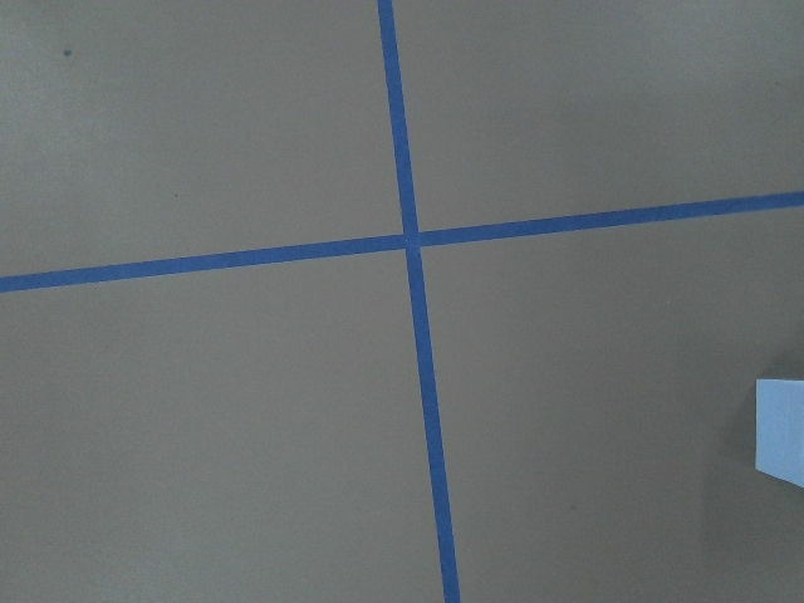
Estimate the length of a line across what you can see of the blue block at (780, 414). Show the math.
True size ≈ 6.0 cm
Opposite edges: (780, 380), (780, 478)
Apparent size = 478 − 380 = 98 px
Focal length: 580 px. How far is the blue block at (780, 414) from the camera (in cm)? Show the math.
Depth = focal length × true size / apparent size = 580 × 6.0 / 98 = 35.5 cm
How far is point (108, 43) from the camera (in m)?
0.396
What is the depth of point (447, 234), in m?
0.390
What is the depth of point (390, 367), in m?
0.384
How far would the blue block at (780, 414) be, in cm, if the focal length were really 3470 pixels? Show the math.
Depth = focal length × true size / apparent size = 3470 × 6.0 / 98 = 212.4 cm
